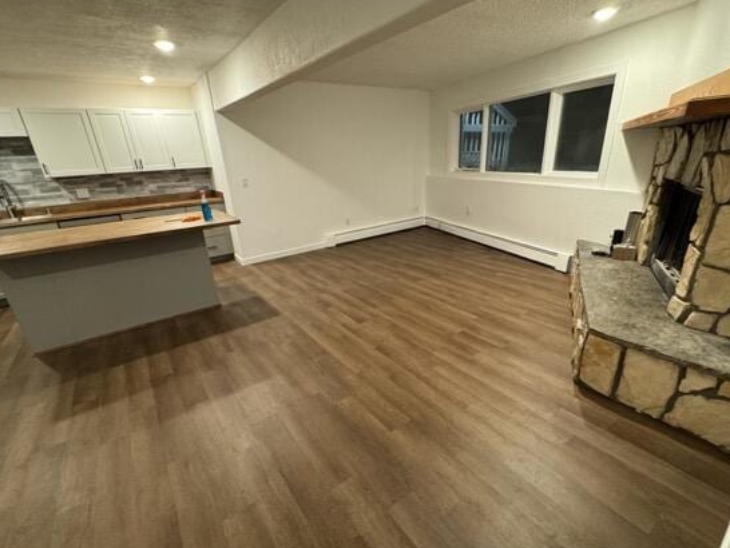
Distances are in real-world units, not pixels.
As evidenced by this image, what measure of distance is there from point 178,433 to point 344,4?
258cm

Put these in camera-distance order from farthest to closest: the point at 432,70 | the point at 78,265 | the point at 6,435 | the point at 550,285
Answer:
the point at 432,70
the point at 550,285
the point at 78,265
the point at 6,435

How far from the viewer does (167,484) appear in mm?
1591

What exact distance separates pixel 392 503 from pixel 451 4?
7.23 ft

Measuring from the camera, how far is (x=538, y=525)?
130cm

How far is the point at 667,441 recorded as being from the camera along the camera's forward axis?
1642mm

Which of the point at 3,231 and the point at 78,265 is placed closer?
the point at 78,265

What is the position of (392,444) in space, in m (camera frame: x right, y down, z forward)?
(0.15, 0.94, 1.73)

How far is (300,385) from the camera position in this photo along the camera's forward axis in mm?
2240

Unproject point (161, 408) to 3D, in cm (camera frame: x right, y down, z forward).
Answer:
(-132, 88, 211)

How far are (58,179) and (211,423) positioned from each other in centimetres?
428

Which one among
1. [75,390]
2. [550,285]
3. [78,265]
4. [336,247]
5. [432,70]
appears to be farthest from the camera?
[336,247]

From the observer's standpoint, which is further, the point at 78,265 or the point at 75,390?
the point at 78,265

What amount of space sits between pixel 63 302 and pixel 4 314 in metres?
1.59

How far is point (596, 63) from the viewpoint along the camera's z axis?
11.0ft

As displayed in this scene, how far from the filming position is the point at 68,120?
4.06 meters

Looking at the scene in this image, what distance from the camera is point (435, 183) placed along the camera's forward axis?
235 inches

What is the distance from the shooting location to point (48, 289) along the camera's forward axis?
2.78 meters

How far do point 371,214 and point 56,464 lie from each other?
16.3ft

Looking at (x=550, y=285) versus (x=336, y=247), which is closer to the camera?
(x=550, y=285)

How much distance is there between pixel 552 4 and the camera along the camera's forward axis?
2.53 m

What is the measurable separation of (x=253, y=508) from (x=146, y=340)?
2.14 meters

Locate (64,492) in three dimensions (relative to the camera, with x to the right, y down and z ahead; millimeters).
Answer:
(-1476, 1083, 1592)
